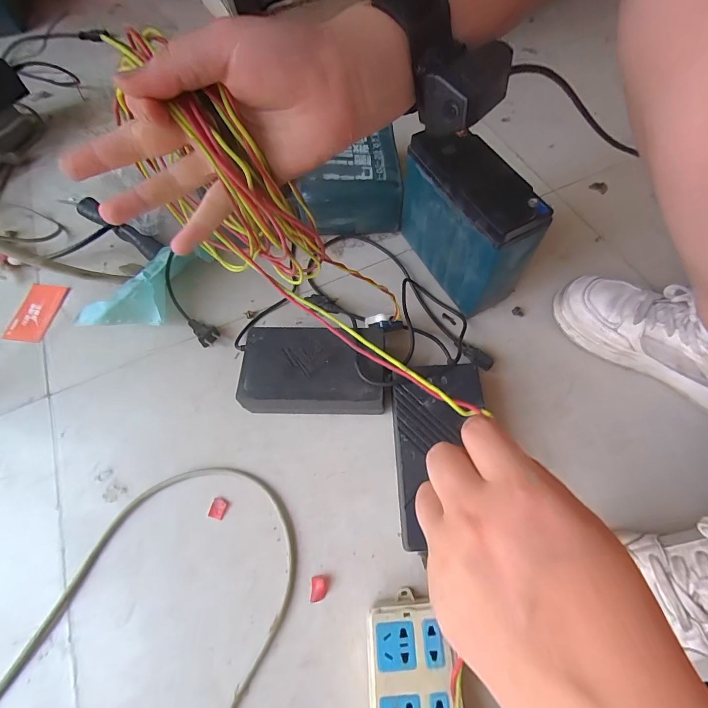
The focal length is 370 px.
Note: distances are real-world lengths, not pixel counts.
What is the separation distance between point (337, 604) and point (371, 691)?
0.07 metres

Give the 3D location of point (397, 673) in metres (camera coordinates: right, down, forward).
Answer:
(0.040, 0.272, 0.330)

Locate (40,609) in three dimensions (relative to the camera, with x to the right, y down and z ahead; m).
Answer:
(-0.305, 0.249, 0.400)

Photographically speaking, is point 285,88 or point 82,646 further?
point 82,646

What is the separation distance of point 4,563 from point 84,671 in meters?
0.14

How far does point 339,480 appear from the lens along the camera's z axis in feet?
1.40

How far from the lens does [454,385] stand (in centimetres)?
40.4

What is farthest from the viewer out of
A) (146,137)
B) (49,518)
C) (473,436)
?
(49,518)

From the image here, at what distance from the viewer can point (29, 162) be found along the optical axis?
660 mm

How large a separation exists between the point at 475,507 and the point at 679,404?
0.43m

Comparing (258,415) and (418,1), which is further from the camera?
(258,415)

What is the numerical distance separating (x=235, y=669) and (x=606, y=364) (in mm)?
523

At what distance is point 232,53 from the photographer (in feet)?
0.56

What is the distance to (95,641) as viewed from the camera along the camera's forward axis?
0.39 meters

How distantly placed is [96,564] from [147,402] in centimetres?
17.1

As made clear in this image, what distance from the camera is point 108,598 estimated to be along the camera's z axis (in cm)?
39.9

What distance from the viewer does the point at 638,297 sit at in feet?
1.38

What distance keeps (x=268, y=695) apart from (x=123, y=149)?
1.484 ft

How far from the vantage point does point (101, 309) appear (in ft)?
1.57

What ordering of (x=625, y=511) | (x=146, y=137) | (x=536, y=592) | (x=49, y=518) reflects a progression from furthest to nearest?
(x=49, y=518) > (x=625, y=511) > (x=146, y=137) > (x=536, y=592)

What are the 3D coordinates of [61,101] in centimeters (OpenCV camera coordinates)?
(-55.8, -49.0, 72.4)

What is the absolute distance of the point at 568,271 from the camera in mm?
519

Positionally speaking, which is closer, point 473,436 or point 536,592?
point 536,592
